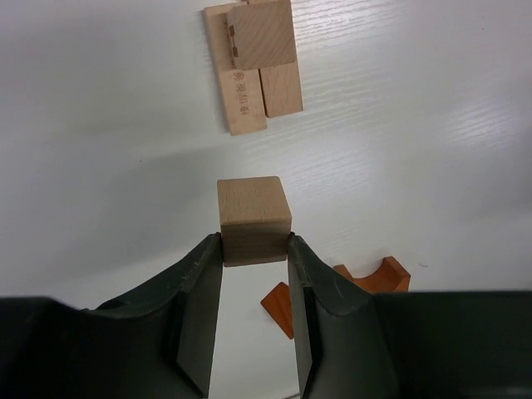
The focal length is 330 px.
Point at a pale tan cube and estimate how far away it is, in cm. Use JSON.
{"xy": [253, 219], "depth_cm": 13.4}
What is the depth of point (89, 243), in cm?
23.6
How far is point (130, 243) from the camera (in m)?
0.24
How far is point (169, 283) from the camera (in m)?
0.09
